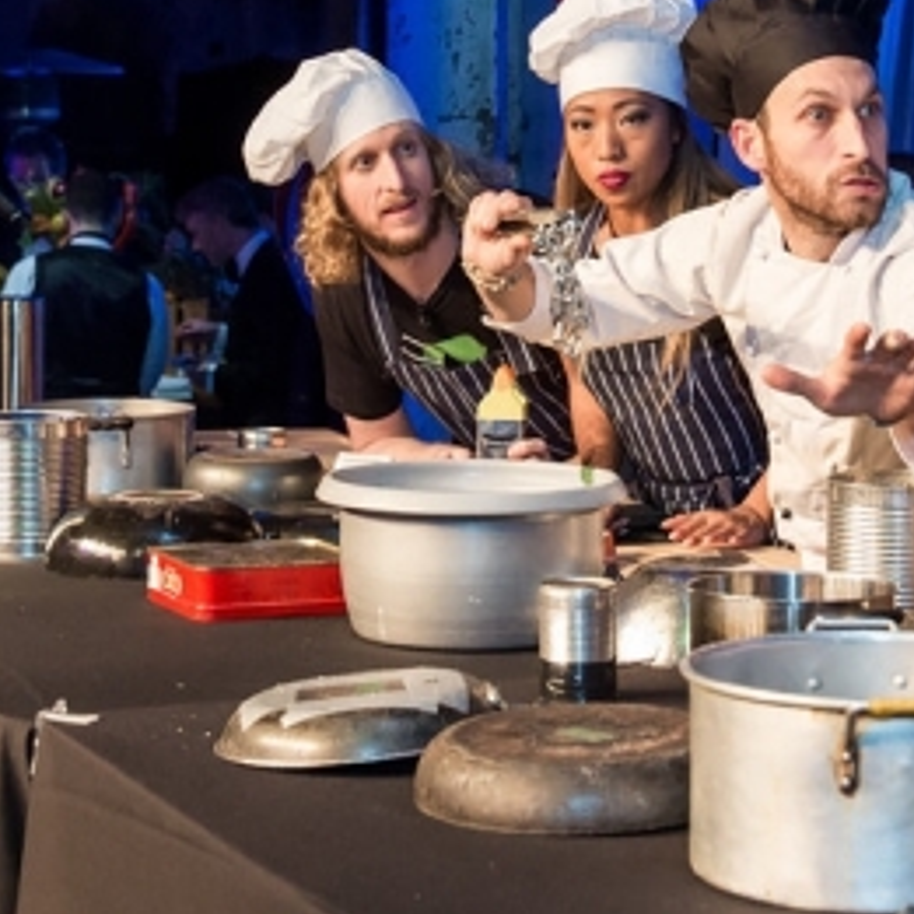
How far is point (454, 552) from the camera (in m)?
2.652
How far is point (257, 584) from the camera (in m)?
2.924
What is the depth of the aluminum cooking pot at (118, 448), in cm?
366.8
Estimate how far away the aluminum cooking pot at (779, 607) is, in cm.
235.4
